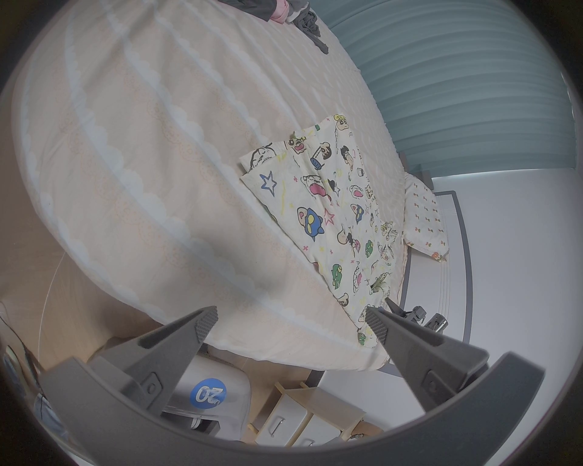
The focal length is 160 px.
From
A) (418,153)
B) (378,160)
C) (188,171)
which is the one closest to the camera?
(188,171)

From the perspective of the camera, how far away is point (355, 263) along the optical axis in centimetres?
30.2

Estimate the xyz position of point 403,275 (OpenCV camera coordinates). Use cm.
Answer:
(68.7, 25.6, 81.4)

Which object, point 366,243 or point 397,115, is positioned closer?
point 366,243

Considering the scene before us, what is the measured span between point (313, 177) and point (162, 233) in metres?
0.204

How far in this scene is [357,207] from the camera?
33.6 centimetres

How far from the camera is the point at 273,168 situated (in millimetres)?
165

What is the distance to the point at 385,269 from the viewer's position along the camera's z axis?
18.29 inches

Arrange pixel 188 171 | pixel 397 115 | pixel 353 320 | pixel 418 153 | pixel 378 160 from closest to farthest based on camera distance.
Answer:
pixel 188 171 < pixel 353 320 < pixel 378 160 < pixel 397 115 < pixel 418 153

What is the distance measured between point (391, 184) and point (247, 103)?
29.89 inches

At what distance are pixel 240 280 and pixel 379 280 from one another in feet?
1.431

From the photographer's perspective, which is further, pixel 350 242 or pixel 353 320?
pixel 353 320

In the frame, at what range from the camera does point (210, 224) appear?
13.8 cm

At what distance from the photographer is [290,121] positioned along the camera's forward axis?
21.2 cm

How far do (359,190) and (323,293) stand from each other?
0.892 ft

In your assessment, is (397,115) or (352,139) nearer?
(352,139)

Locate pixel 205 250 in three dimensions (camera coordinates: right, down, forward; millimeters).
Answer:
(-78, 16, 134)

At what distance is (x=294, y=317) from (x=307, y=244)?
0.106m

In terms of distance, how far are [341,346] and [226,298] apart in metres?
0.306

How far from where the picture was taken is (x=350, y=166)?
330 mm

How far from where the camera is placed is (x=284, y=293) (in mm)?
196

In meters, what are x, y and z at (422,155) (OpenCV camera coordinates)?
(1.347, -0.790, 1.204)

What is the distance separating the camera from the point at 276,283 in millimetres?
187
